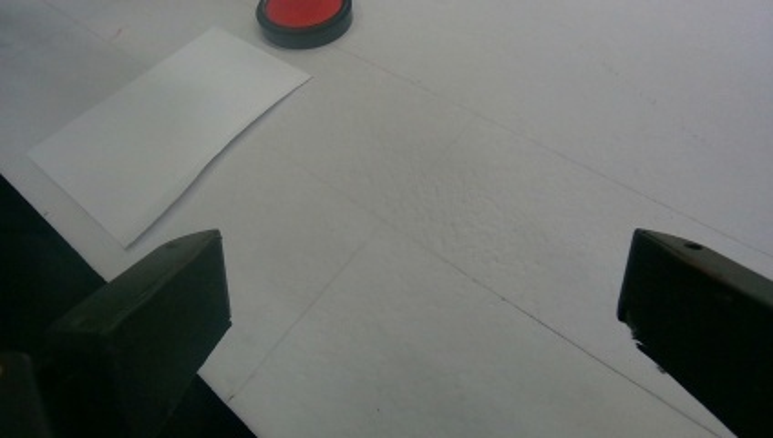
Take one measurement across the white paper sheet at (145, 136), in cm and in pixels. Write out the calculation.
Actual size ≈ 14.8 cm
Edges: (76, 201), (245, 44)
Size in the image = sqrt((245 - 76)^2 + (201 - 44)^2) = 231 px
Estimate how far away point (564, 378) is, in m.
0.161
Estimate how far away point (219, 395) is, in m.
0.165
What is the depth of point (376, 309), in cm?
18.0
